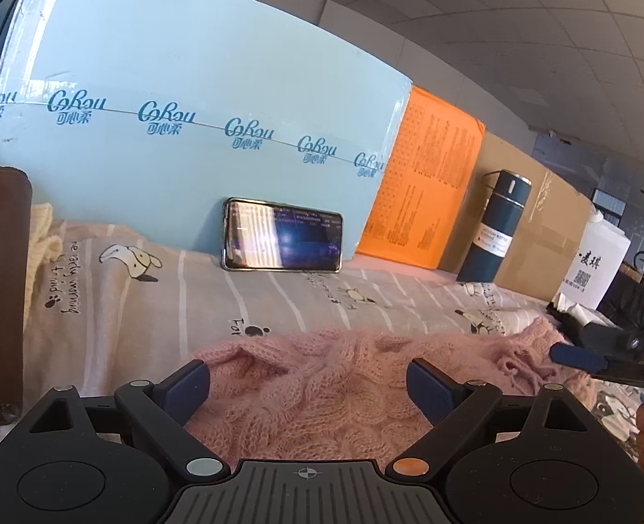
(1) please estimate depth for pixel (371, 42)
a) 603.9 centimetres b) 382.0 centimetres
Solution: b
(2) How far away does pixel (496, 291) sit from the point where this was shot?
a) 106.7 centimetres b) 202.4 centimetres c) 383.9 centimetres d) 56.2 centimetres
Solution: d
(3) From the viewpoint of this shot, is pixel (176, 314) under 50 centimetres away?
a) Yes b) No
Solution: a
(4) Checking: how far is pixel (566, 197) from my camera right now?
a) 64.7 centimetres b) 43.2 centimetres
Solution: a
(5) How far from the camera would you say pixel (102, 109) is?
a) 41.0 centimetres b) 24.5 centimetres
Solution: b
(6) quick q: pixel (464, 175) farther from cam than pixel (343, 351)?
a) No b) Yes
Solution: b
